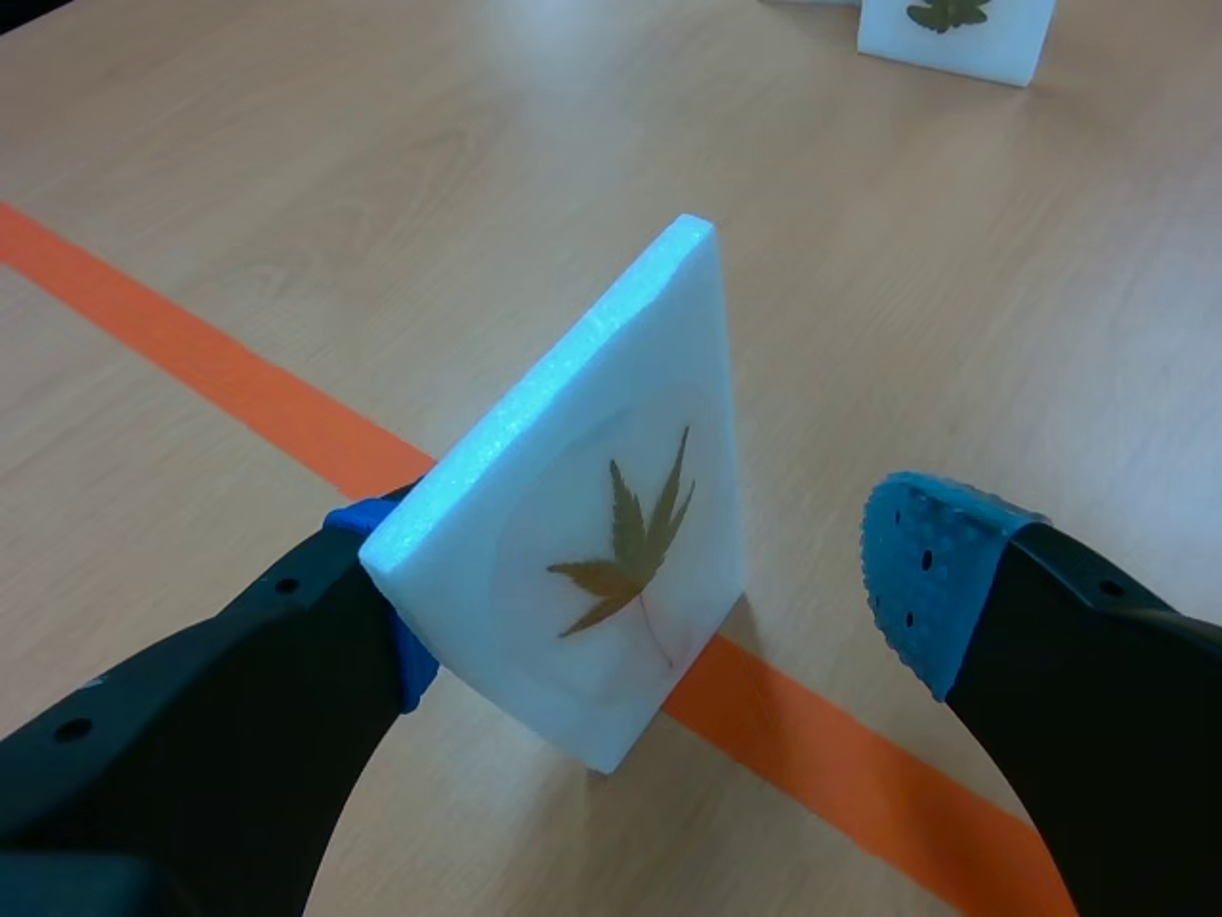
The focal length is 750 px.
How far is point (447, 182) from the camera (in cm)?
25.4
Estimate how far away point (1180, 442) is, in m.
0.167
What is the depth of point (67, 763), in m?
0.064
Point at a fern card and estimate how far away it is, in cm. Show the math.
Position in the image: (990, 39)
Endpoints: (858, 42), (1043, 42)
Size in the image = 1043 - 858 = 185 px
Actual size ~ 6.1 cm
Distance from the camera = focal length * actual size / size in the image = 750 * 6.1 / 185 = 24.7 cm
